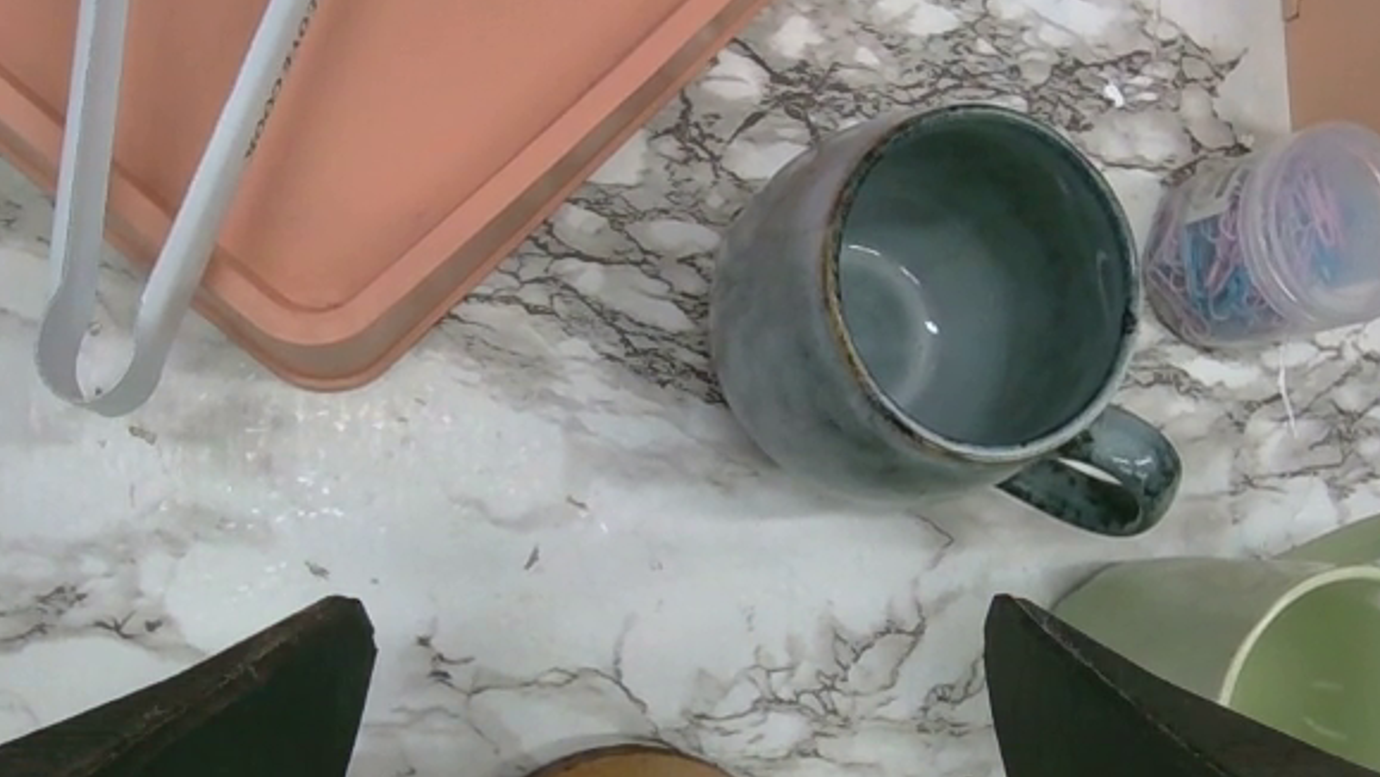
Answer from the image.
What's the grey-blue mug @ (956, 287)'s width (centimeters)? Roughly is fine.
Approximately 10 centimetres.
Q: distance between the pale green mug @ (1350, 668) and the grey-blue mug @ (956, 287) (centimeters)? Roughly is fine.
Somewhere around 16 centimetres.
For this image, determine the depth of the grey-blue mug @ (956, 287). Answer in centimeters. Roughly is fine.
I'd estimate 30 centimetres.
